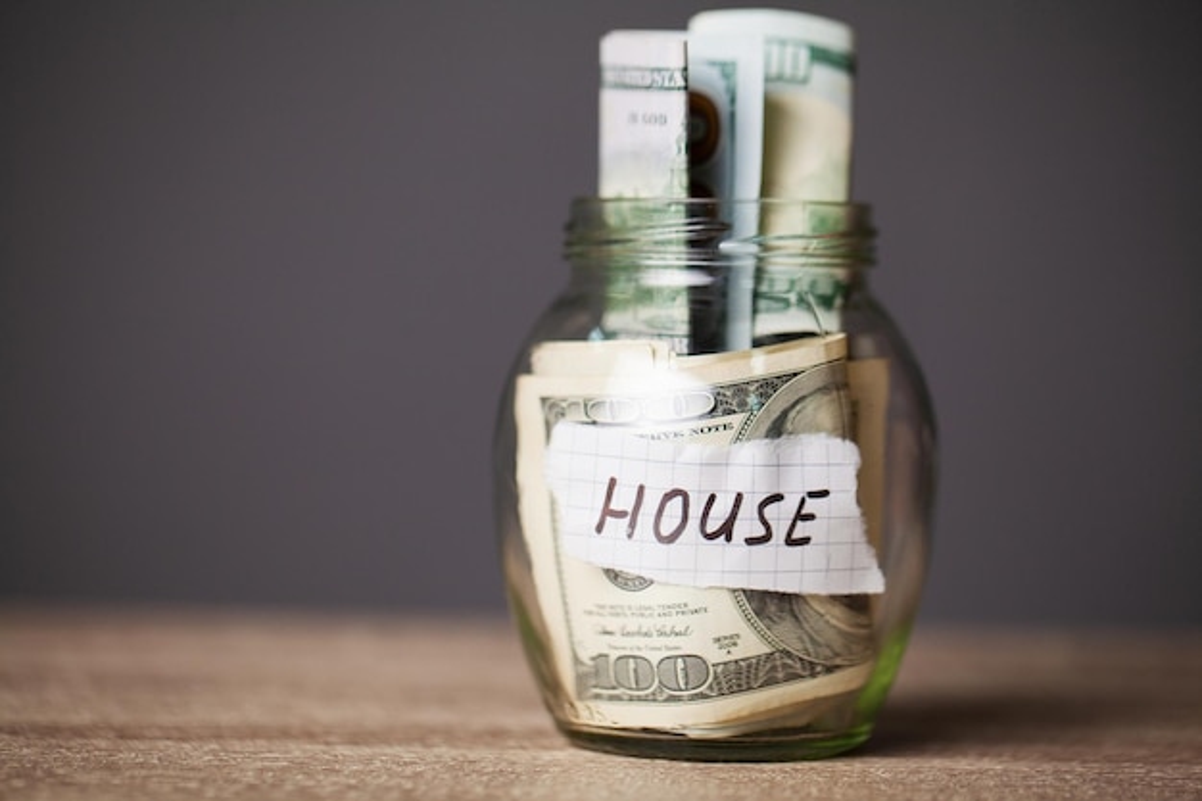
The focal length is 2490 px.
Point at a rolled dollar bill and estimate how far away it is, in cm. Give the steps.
Position in the image: (799, 98)
Opposite edges: (772, 10), (828, 198)
Size in the image = √((828 - 772)² + (198 - 10)²) = 196 px
Physical size ≈ 3.6 cm
Distance from the camera = focal length · physical size / size in the image = 2490 · 3.6 / 196 = 45.7 cm
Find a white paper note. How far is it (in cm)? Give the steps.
Position in the image: (715, 511)
Opposite edges: (550, 485), (865, 534)
Size in the image = √((865 - 550)² + (534 - 485)²) = 319 px
Physical size ≈ 5.6 cm
Distance from the camera = focal length · physical size / size in the image = 2490 · 5.6 / 319 = 43.7 cm
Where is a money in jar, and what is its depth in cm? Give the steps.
Position in the image: (713, 450)
Opposite edges: (684, 35), (730, 755)
Size in the image = √((730 - 684)² + (755 - 35)²) = 721 px
Physical size ≈ 12.9 cm
Distance from the camera = focal length · physical size / size in the image = 2490 · 12.9 / 721 = 44.6 cm
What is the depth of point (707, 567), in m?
0.433
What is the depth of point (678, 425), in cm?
43.5
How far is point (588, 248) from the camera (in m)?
0.465
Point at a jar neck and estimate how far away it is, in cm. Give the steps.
Position in the image: (719, 267)
Opposite edges: (573, 267), (865, 267)
Size in the image = 865 - 573 = 292 px
Physical size ≈ 5.3 cm
Distance from the camera = focal length · physical size / size in the image = 2490 · 5.3 / 292 = 45.2 cm
